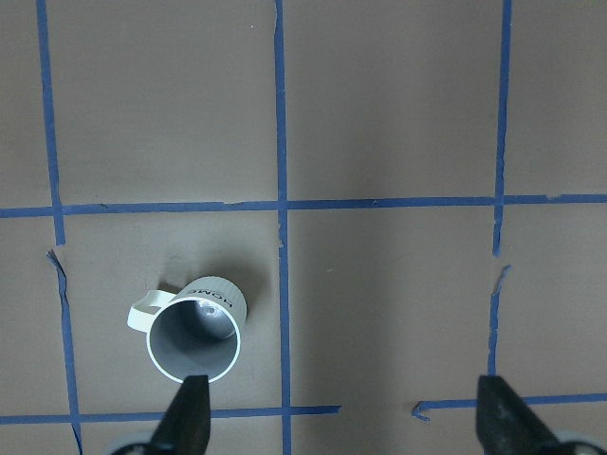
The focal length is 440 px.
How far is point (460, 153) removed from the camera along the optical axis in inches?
18.99

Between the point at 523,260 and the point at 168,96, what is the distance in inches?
16.95

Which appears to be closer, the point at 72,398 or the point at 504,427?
the point at 504,427

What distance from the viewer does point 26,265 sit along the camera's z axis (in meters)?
0.477

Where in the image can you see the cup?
[197,333]

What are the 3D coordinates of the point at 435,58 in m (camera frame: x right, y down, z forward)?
(0.138, -0.182, 0.469)

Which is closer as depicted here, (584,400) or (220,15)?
(220,15)

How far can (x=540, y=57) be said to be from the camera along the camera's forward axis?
473 mm

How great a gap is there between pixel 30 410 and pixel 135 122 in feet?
1.139

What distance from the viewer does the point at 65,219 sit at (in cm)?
47.3

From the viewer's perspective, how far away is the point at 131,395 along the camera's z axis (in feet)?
1.643

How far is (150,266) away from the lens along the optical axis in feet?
1.589

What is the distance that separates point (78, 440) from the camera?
50.4cm

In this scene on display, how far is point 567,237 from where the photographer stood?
49.9cm

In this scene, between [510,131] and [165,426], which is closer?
[165,426]

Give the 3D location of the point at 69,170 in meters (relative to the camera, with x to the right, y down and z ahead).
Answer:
(-0.251, -0.063, 0.467)

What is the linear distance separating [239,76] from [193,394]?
1.296 ft

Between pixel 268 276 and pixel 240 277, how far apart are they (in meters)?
0.032
